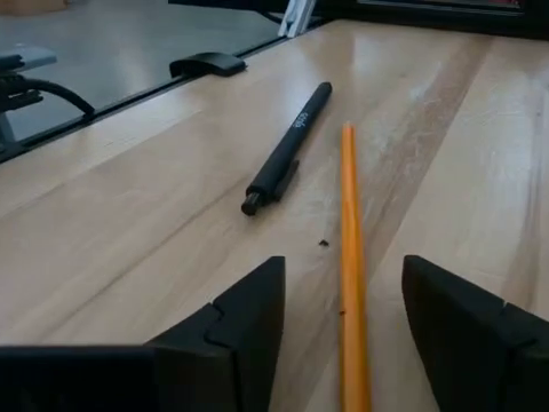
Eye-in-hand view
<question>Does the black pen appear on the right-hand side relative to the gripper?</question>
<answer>no</answer>
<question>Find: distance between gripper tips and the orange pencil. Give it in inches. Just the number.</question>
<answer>1.0</answer>
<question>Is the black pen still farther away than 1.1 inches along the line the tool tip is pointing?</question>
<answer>yes</answer>
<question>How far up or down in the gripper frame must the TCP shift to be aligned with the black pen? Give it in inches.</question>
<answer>up: 0.4</answer>
